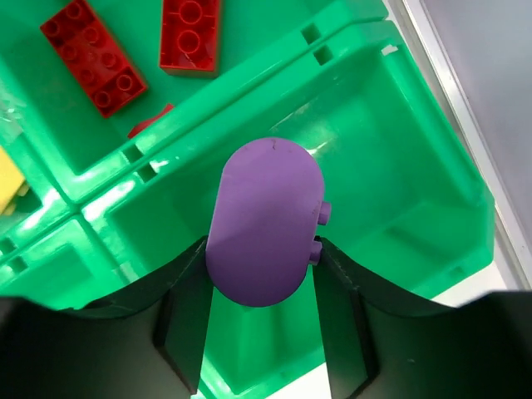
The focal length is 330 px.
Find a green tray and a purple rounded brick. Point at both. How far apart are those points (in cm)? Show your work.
Green tray: at (322, 75), depth ≈ 13.7 cm
Purple rounded brick: at (263, 247), depth ≈ 12.3 cm
Gap across the image ≈ 7.4 cm
Depth gap = 13.7 - 12.3 = 1.4 cm
Total distance = sqrt(gap across the image^2 + depth gap^2) = sqrt(7.4^2 + 1.4^2) = 7.5 cm
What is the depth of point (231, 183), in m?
0.123
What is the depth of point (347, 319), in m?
0.083
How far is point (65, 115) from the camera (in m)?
0.155
